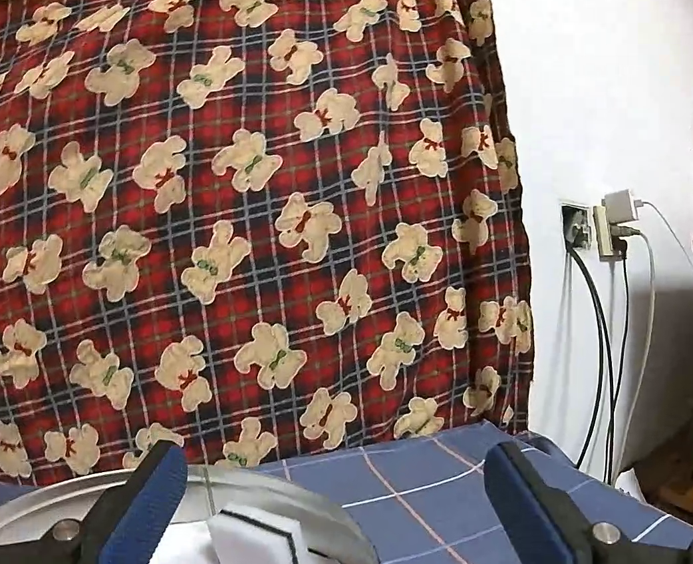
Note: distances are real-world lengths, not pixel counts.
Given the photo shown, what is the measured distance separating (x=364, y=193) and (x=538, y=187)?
1.005ft

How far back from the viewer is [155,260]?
39.1 centimetres

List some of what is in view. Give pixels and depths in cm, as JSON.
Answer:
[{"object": "foam block", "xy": [262, 552], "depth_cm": 19.5}, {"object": "bear-print plaid cloth", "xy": [129, 206], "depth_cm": 37.3}]

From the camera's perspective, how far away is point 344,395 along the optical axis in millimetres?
456

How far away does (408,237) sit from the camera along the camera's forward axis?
1.588ft

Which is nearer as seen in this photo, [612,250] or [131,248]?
[131,248]

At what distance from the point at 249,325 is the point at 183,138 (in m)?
0.216

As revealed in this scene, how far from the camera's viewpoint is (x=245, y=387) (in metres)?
0.420

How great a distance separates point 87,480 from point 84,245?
0.763 ft

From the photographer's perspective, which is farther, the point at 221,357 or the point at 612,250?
the point at 612,250

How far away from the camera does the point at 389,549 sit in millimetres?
261

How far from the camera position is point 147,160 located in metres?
0.380

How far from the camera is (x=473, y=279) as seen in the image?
49.6 cm

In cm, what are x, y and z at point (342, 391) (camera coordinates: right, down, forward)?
(-0.4, 12.4, 45.5)

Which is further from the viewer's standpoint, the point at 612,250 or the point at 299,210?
the point at 612,250

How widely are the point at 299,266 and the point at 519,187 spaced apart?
0.301 m

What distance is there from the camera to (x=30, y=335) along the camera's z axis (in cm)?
33.3

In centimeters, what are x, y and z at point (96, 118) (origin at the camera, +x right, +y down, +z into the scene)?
(-26.2, -18.3, 35.3)
